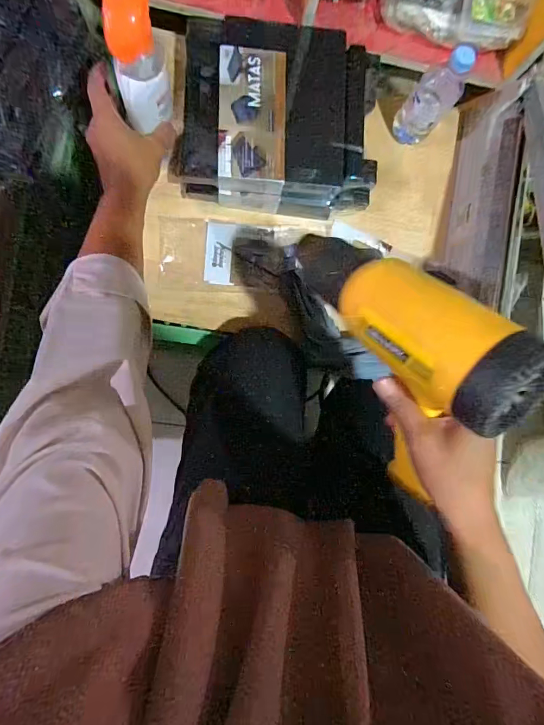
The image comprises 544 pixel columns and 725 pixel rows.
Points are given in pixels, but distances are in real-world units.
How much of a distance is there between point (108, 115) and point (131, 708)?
476 millimetres

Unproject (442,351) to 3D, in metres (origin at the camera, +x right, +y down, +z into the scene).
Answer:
(0.111, -0.007, 0.262)

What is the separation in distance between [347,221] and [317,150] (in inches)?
4.11

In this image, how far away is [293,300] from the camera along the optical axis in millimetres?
548

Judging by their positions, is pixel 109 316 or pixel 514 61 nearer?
pixel 109 316

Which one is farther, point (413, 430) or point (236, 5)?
point (236, 5)

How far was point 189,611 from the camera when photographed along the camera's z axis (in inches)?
8.34

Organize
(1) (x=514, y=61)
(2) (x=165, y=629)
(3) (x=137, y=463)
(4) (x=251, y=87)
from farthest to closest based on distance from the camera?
1. (1) (x=514, y=61)
2. (4) (x=251, y=87)
3. (3) (x=137, y=463)
4. (2) (x=165, y=629)

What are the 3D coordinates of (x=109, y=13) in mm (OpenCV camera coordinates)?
(-132, -284, 327)

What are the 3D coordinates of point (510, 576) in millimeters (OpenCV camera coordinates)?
(172, 155, 291)

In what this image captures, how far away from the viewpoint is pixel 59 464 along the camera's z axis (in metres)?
0.221

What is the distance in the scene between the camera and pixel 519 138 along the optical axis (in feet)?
1.742

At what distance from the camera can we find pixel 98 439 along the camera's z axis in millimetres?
239

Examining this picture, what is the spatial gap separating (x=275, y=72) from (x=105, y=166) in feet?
0.831

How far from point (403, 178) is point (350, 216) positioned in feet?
0.345

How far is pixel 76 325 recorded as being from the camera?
29.3 cm

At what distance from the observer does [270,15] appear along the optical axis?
0.544m

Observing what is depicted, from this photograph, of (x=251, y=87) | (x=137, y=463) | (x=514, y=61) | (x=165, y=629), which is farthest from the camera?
(x=514, y=61)

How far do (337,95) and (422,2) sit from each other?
185mm

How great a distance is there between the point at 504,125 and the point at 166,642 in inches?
26.72

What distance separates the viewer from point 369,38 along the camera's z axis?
0.554 metres

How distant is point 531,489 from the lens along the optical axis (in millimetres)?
886

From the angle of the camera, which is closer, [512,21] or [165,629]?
[165,629]
